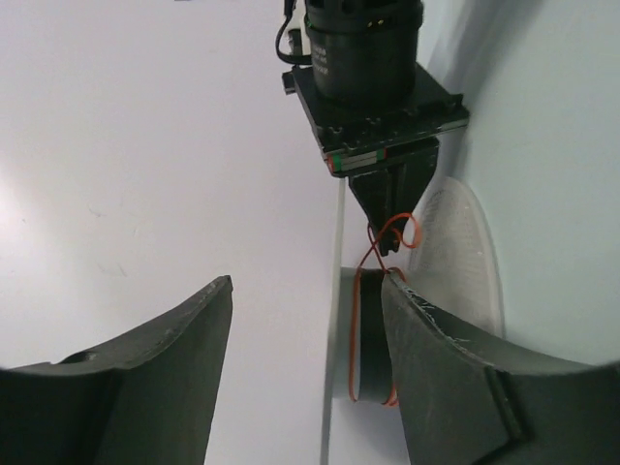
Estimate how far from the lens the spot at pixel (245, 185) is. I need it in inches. About 15.0 in.
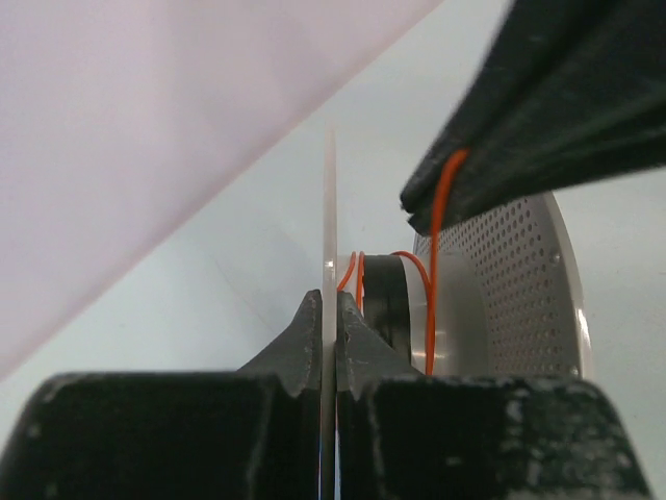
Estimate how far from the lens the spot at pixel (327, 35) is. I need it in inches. About 23.5 in.
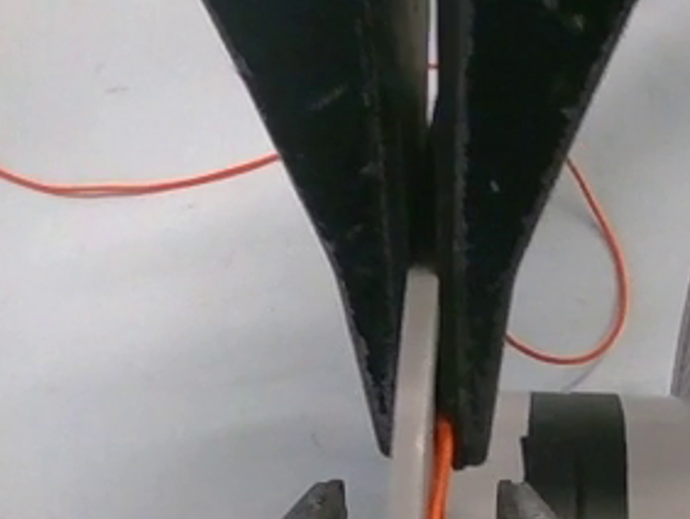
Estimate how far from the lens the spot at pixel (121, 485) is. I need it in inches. About 13.1 in.
